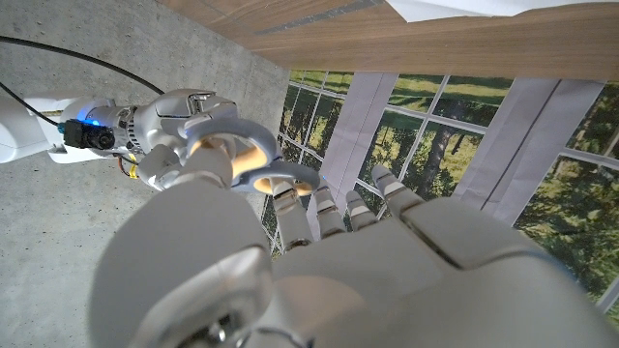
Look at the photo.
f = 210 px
How far back from the lens is the spot at [203, 79]? I need it in cm. Round it. Measured from the camera, the spot at [203, 79] is 76 cm away.
How far away does the spot at [127, 95] sit from the point where this was shot? I need it in cm. Round it. The camera sees the spot at [127, 95] at a depth of 66 cm.
Which is further off, the spot at [305, 65] or the spot at [475, 59]? Checking the spot at [305, 65] against the spot at [475, 59], the farther from the camera turns out to be the spot at [305, 65].
